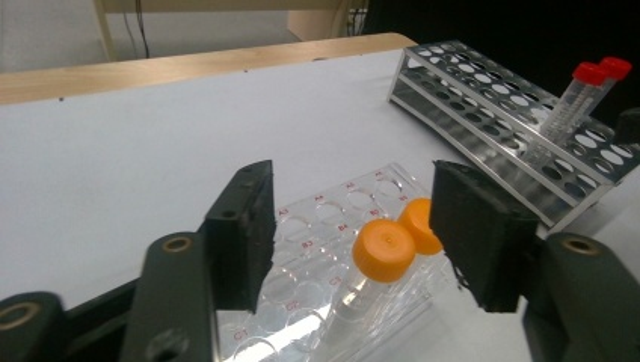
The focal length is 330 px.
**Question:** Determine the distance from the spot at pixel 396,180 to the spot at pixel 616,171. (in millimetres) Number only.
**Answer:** 205

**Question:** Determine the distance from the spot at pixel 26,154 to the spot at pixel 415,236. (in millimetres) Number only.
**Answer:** 315

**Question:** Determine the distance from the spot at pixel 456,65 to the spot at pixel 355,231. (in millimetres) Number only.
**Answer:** 281

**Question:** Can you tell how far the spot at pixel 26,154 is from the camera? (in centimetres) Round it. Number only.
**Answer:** 27

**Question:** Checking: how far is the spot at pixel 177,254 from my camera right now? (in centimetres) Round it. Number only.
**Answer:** 6

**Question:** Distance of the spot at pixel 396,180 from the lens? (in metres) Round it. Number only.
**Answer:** 0.22

